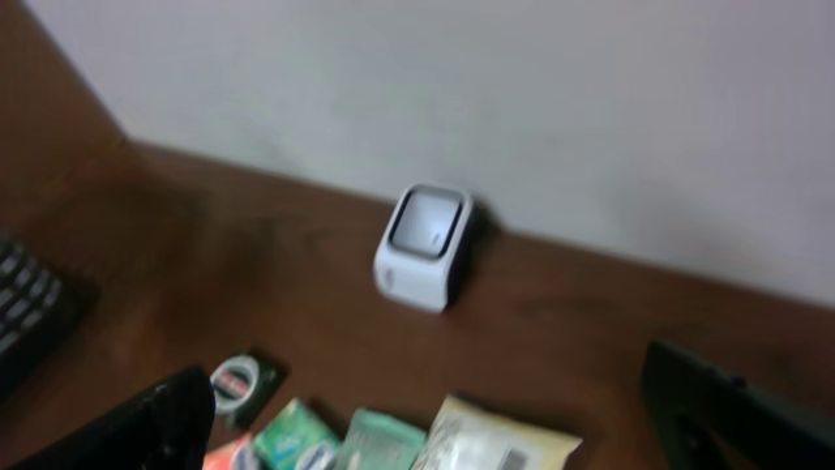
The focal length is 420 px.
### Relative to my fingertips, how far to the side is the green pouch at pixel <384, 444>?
2.6 centimeters to the left

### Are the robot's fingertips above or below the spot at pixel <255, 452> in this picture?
above

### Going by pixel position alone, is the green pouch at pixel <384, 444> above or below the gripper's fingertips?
below

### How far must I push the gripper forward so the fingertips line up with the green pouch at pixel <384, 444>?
roughly 17.9 centimeters

